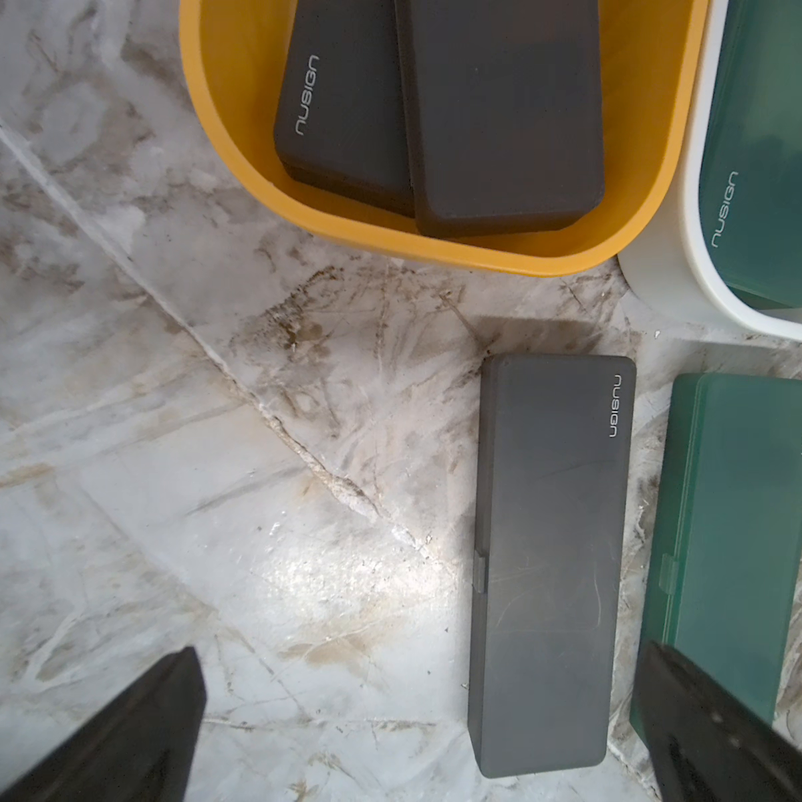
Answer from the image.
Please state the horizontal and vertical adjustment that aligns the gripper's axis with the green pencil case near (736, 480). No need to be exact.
You'd move 157 millimeters to the right and 39 millimeters down.
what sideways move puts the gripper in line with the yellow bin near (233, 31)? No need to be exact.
Maybe 60 millimeters to the left.
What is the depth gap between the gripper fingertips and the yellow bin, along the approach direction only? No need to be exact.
Roughly 121 millimeters ahead of the tips.
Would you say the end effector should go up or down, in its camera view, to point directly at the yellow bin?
Go up.
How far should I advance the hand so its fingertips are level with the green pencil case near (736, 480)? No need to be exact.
It's 124 millimeters.
